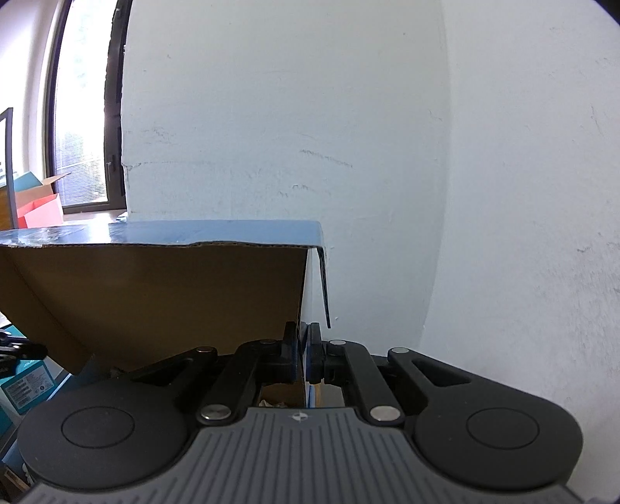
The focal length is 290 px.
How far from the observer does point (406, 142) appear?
405mm

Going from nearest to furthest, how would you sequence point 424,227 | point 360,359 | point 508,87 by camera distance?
1. point 360,359
2. point 508,87
3. point 424,227

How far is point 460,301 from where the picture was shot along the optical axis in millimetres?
369

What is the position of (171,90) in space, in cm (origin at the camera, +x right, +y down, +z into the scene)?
(-22.6, -29.0, 39.8)

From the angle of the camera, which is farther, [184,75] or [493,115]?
[184,75]

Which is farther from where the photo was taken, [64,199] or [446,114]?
[64,199]

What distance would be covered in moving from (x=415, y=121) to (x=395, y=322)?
0.357 metres

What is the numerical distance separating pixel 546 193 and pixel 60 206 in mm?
1122

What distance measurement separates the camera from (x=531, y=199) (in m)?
0.210

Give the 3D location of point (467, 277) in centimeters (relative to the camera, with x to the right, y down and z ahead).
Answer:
(22.7, 2.5, 35.1)

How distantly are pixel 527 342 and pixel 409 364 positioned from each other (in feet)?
0.765

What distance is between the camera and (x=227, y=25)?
1.156ft

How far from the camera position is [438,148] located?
0.400 m

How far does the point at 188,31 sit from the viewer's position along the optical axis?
1.166 ft

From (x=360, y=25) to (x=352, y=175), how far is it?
259 millimetres

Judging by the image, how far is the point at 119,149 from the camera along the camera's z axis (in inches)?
50.97

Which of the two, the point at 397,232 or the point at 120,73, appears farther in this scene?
the point at 120,73

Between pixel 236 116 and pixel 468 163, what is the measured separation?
0.356 m

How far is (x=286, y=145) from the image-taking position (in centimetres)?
42.3

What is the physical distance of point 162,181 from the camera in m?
0.454

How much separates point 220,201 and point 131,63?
0.340m

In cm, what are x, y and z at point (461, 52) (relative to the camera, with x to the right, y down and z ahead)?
(23.2, -30.2, 29.1)

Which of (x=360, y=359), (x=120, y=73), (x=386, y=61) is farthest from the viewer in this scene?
(x=120, y=73)
